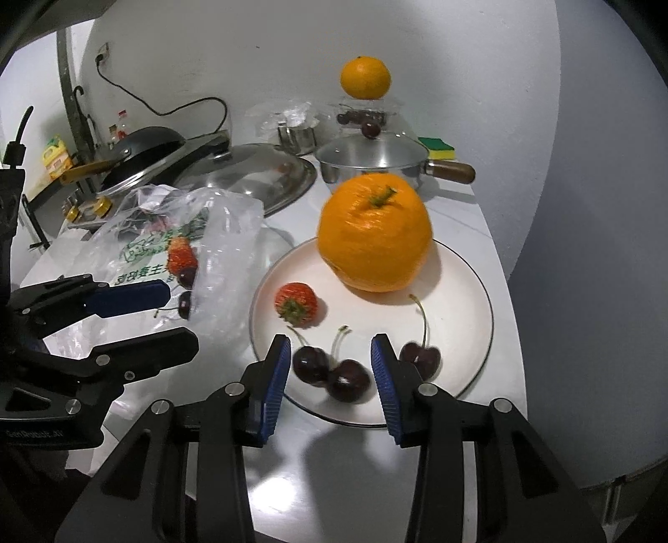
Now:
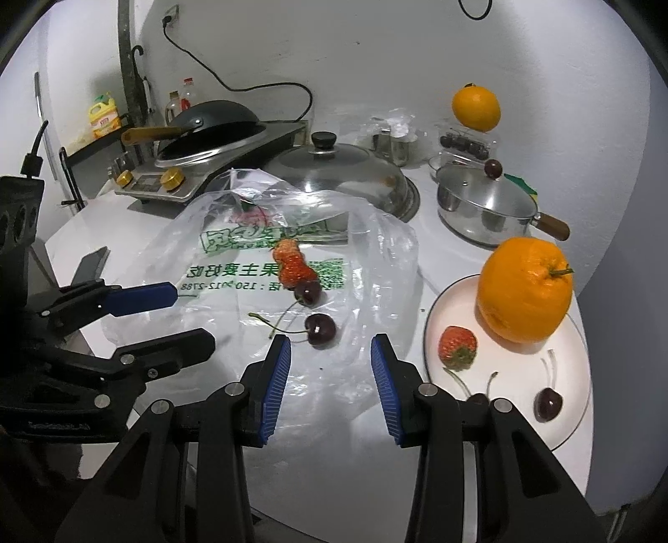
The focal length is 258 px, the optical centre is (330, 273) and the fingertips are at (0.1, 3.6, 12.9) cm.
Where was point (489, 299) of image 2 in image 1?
[323, 249]
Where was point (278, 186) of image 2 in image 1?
[170, 195]
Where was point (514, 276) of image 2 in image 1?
[331, 216]
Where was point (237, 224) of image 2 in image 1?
[150, 233]
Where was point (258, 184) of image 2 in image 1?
[157, 197]
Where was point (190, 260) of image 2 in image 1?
[118, 271]
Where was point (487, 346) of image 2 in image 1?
[345, 301]
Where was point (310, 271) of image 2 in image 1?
[191, 259]
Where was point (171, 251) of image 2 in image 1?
[94, 263]
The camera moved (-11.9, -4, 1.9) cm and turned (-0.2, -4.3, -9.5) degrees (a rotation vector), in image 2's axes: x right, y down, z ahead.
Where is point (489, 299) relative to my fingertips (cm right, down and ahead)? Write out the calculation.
Same point in image 1: (323, 249)
Lens distortion: too large to triangulate
Estimated depth ≈ 18.2 cm
Right of the camera ≈ 13.0 cm
Down from the camera ≈ 2.1 cm
Offset = (right, down, depth) - fingertips = (13.0, 2.1, 18.2) - (0.1, 3.6, 12.9) = (12.9, -1.5, 5.3) cm
Between the fingers? no
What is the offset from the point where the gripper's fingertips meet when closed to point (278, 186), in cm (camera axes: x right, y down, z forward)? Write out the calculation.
Same point in image 1: (170, 195)
Lens distortion: too large to triangulate
Estimated depth ≈ 30.2 cm
Right of the camera ≈ -6.4 cm
Down from the camera ≈ -10.8 cm
Offset = (right, down, depth) - fingertips = (-6.4, -10.8, 30.2) - (0.1, 3.6, 12.9) = (-6.5, -14.4, 17.3) cm
Between the fingers? no
